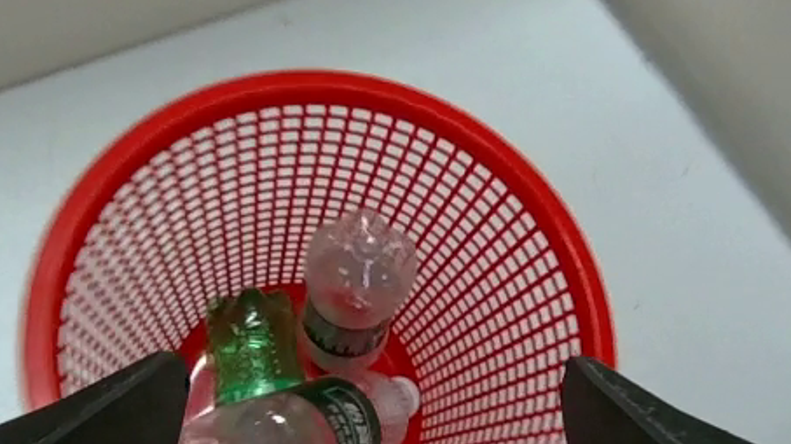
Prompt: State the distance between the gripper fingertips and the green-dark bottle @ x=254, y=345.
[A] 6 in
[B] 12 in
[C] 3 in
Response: B

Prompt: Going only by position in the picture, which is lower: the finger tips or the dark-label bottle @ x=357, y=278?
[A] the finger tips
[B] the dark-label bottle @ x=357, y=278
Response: A

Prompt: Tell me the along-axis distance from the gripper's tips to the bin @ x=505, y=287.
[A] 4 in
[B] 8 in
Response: B

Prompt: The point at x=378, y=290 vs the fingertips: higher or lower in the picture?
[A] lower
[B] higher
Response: B

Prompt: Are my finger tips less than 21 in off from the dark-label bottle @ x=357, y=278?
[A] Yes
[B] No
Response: A

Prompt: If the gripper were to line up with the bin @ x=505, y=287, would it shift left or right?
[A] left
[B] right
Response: B

